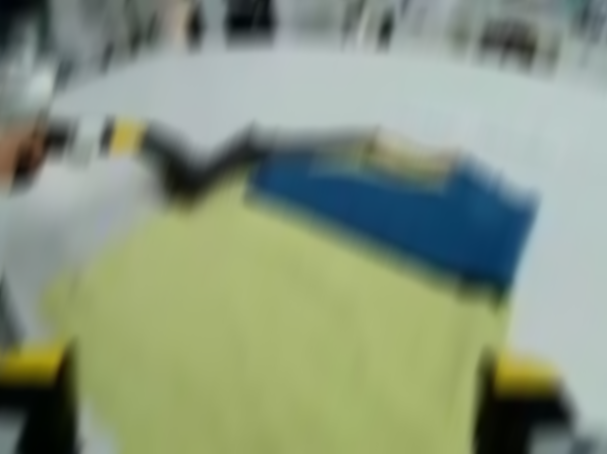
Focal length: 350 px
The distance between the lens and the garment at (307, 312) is 262 mm.
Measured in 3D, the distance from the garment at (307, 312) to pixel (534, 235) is 235 mm.
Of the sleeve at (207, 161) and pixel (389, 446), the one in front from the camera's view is pixel (389, 446).
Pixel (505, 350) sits 209 mm from the camera.
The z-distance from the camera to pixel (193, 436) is 186 mm.
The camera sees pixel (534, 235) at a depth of 299 mm.
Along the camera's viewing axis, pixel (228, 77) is 858 mm out.
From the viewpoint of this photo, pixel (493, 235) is 293 mm away.
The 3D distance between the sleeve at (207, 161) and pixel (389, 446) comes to 367 mm.
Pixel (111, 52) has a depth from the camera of 4692 mm.
